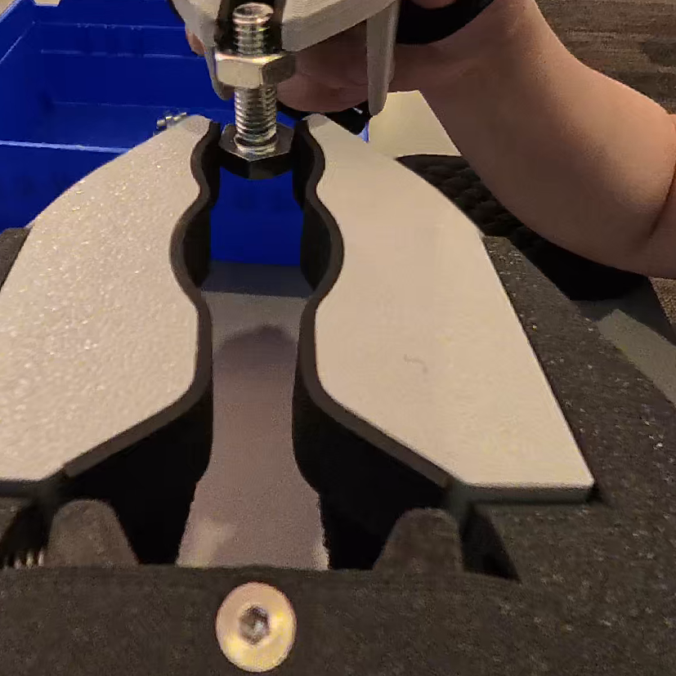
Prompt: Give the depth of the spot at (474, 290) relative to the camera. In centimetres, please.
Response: 9.0cm

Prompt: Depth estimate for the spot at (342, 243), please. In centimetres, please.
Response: 9.4cm

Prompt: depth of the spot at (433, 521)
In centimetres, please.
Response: 6.7cm

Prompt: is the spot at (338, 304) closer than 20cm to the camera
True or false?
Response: True

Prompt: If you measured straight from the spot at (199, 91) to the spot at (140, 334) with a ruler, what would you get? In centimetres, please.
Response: 51.5cm

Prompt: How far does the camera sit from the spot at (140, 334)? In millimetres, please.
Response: 79mm

